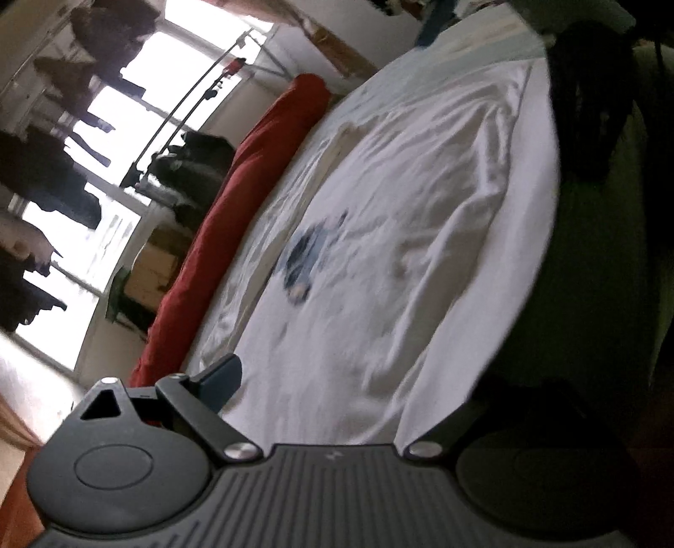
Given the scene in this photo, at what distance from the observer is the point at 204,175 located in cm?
145.9

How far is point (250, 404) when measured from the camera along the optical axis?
0.867ft

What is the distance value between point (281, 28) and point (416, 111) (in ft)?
7.064

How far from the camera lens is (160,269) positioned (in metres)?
1.680

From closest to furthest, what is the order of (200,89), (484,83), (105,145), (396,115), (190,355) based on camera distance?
1. (484,83)
2. (396,115)
3. (190,355)
4. (105,145)
5. (200,89)

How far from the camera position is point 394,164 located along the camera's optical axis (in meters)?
0.270

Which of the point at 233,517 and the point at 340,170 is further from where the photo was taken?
the point at 340,170

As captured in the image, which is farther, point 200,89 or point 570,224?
point 200,89

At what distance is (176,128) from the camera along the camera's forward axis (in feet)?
6.788

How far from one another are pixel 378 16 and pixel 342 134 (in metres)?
1.452

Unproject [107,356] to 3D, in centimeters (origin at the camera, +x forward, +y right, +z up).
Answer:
(200.7, -182.7, -58.9)

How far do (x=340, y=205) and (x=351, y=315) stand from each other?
152mm

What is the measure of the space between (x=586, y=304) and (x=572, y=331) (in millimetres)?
12

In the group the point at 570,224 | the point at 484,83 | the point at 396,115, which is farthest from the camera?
the point at 396,115

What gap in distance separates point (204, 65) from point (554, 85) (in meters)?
3.092

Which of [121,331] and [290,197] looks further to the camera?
[121,331]

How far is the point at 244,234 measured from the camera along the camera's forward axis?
0.794 meters

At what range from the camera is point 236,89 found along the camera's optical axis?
232.2cm

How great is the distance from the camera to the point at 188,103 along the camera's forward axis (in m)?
2.149

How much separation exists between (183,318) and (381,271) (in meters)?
0.676

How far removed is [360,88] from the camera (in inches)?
25.94

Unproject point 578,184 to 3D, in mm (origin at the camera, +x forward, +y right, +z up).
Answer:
(116, 121, 49)

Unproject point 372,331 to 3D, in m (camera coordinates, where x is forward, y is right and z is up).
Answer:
(0.182, 0.022, -0.028)
